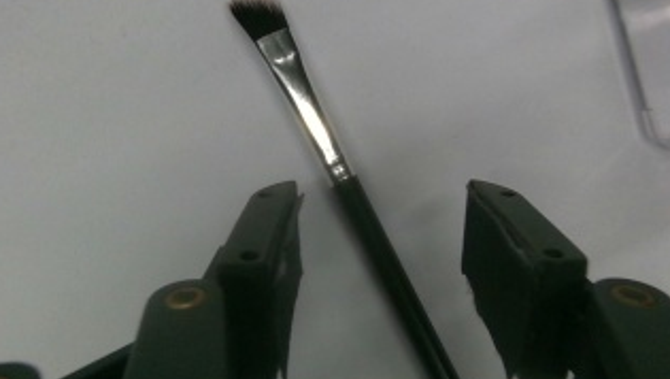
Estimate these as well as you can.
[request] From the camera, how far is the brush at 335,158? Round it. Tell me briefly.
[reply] Maybe 0.12 metres.
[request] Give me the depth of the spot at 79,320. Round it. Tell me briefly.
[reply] 0.12 metres or so.
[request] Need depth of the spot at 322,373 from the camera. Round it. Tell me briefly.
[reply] Around 0.12 metres.
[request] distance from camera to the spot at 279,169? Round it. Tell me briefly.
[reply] Close to 0.12 metres.
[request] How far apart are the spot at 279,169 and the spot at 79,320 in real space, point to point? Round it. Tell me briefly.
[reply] Straight line: 0.07 metres.
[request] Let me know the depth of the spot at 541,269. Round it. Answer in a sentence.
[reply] It's about 0.07 metres away.
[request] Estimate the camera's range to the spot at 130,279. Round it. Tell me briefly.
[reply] 0.12 metres from the camera.
